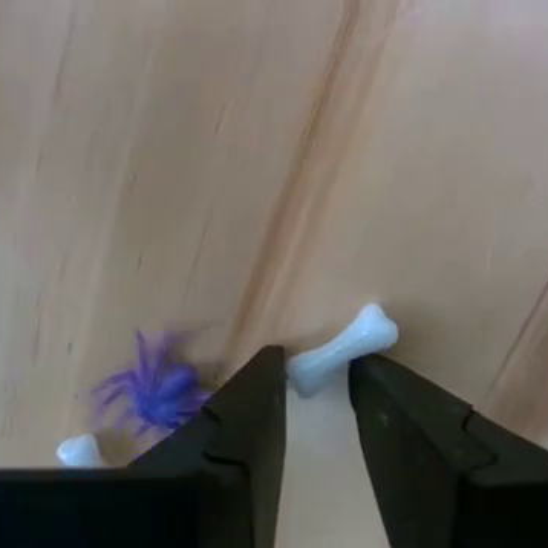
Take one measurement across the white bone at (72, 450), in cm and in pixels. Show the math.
True size ~ 1.0 cm
Opposite edges: (57, 450), (98, 450)
Apparent size = 98 - 57 = 41 px
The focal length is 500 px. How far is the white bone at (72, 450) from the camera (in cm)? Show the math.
Distance = focal length * true size / apparent size = 500 * 1.0 / 41 = 12.2 cm
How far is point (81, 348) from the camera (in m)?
0.110
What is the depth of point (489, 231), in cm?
9.3
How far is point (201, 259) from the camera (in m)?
0.101
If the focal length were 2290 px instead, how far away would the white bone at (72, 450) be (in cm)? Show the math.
Distance = focal length * true size / apparent size = 2290 * 1.0 / 41 = 55.9 cm
